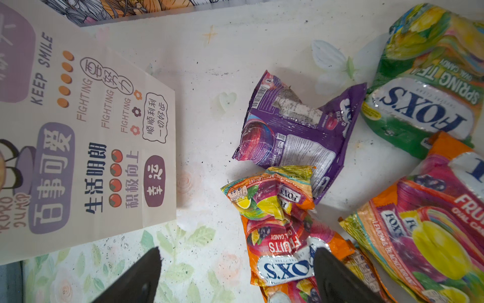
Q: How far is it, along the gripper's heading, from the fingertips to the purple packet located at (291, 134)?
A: 13.9 centimeters.
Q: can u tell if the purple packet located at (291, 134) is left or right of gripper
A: Right.
